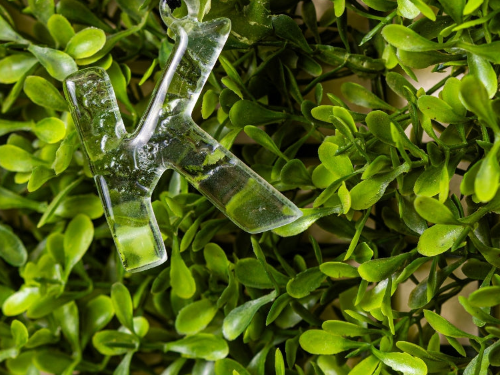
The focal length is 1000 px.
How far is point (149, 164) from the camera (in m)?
0.21
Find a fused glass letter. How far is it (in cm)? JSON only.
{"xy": [167, 145], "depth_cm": 20.5}
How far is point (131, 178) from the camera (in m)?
0.21
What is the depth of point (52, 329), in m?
0.25
